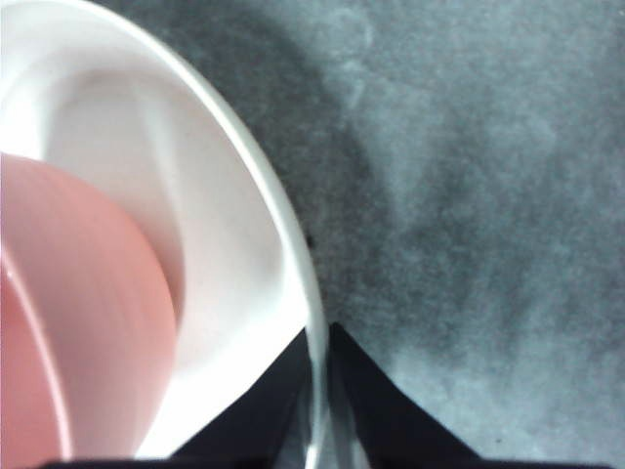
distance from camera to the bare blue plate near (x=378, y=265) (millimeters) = not found
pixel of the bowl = (x=69, y=323)
